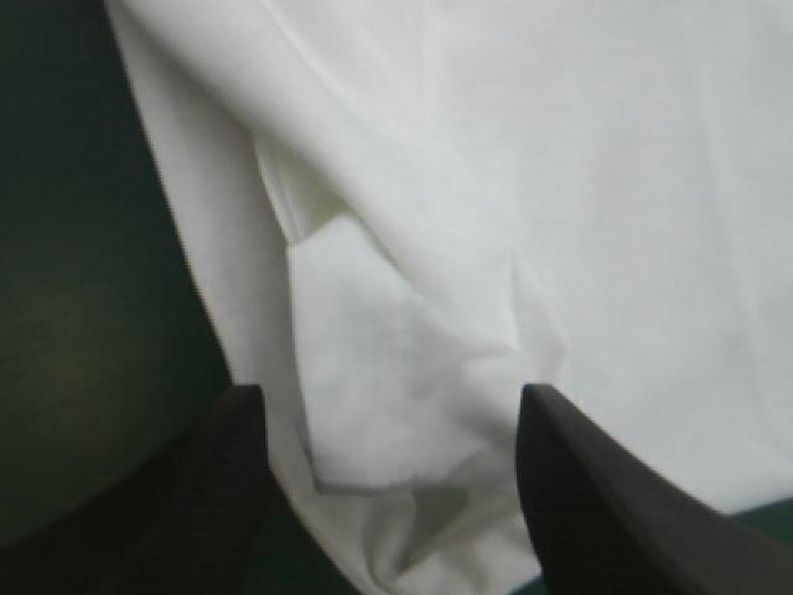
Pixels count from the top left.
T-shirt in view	Yes
